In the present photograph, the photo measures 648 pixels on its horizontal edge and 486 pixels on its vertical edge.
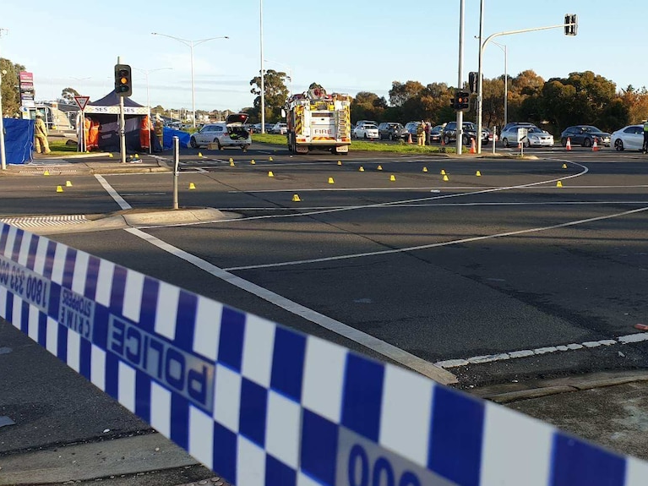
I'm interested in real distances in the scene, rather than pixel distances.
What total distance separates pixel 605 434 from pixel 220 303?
2.88 meters

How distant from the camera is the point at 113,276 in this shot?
11.6 ft

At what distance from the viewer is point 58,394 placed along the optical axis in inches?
215

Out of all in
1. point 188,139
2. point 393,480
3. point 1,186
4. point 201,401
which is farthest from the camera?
point 188,139

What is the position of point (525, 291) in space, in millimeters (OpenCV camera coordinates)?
(2248, 538, 8630)

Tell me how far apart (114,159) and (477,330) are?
1161 inches

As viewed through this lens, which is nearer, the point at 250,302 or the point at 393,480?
the point at 393,480

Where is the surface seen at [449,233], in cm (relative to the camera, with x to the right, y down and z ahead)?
(207, -15, 1279)

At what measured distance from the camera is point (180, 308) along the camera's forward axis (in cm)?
292

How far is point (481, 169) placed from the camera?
27.5 metres

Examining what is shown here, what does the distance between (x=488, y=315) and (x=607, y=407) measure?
256cm

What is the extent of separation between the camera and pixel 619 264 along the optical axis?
10.2 meters

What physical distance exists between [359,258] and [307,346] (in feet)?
27.6

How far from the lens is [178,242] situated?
11.9 m

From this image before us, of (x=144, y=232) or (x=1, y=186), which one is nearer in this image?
(x=144, y=232)

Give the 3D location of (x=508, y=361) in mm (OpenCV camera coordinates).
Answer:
(1471, 945, 6169)

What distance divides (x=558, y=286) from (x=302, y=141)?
1164 inches

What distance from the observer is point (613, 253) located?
36.1ft

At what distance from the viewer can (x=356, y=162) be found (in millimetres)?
31952

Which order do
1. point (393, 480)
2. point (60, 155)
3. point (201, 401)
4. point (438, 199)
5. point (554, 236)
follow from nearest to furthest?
point (393, 480), point (201, 401), point (554, 236), point (438, 199), point (60, 155)

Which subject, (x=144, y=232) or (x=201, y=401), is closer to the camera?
(x=201, y=401)

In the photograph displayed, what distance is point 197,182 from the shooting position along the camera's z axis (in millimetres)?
22577

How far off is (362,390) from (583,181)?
21796 millimetres
